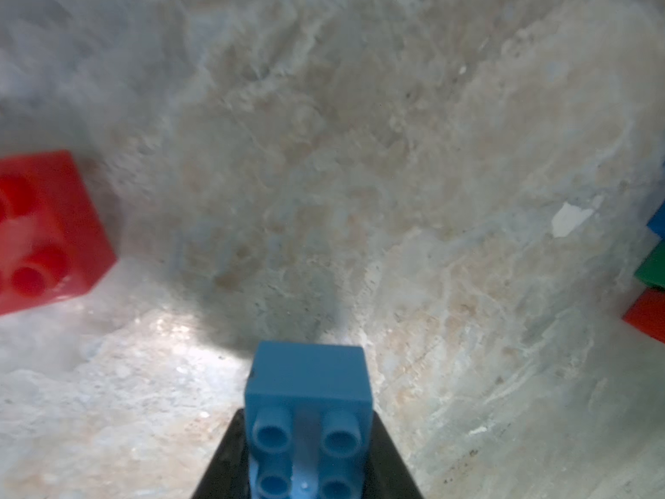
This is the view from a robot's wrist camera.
What's the range from the camera to the surface at (519, 254)? Answer: 13.2 centimetres
Of the tabletop at (340, 171) and the light blue square brick at (306, 385), which one is farther from the camera? Answer: The tabletop
How far back from the lens is the surface at (61, 370)? Answer: 8.7 centimetres
Please tell me the depth of the red square brick at (0, 238) as seen from the camera. Answer: 5.5 centimetres
What is the depth value of the surface at (350, 480)? Answer: 7.3 centimetres
